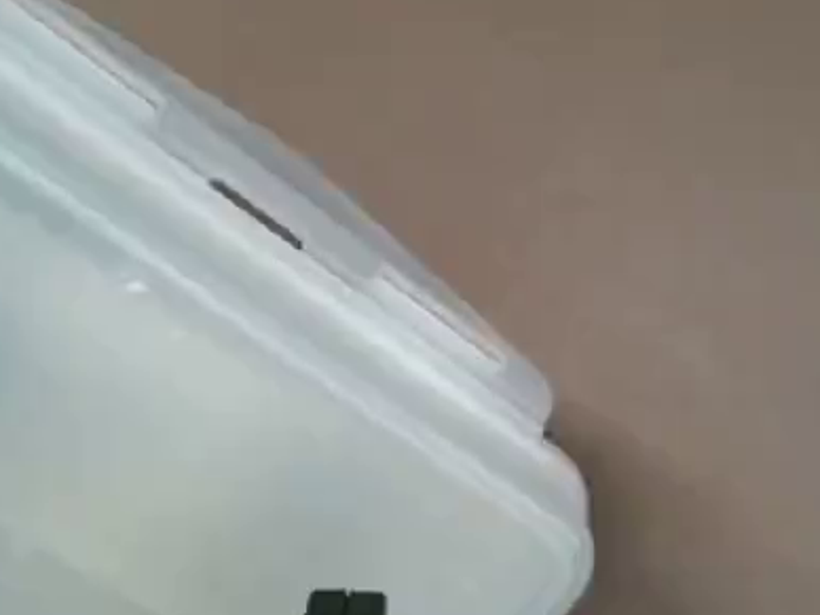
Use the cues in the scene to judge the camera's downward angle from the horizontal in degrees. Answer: 76
